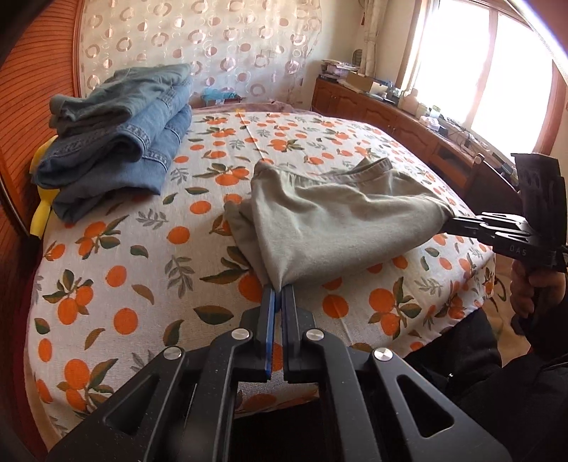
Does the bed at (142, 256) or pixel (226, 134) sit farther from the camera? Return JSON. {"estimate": "pixel (226, 134)"}
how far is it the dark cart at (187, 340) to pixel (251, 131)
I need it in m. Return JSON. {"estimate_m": null}
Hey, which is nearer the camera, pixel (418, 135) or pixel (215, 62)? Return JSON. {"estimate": "pixel (418, 135)"}
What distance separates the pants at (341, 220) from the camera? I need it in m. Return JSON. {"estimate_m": 0.160}
